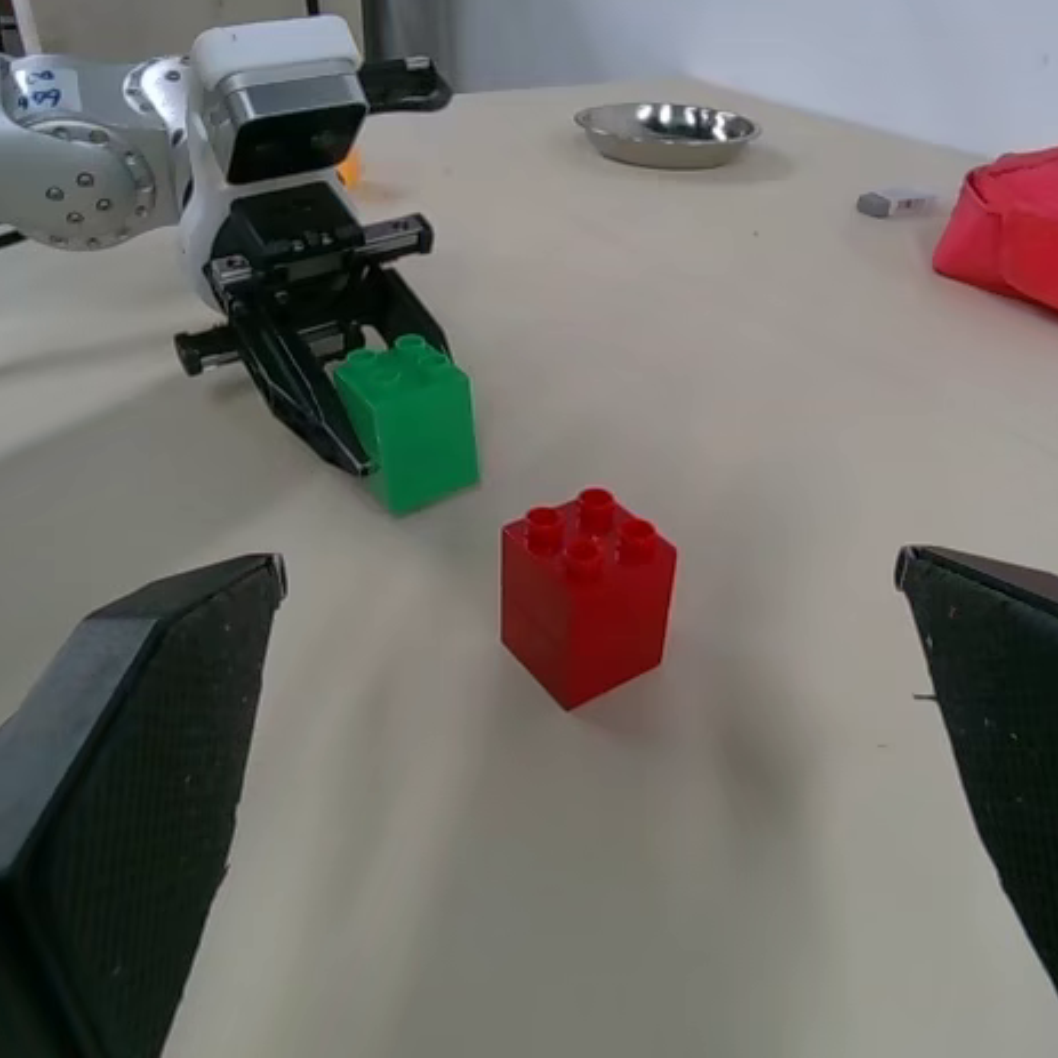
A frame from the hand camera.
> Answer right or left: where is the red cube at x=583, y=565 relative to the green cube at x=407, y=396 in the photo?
right
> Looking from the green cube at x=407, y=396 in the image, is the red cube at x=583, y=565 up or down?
down
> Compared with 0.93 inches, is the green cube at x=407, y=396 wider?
yes
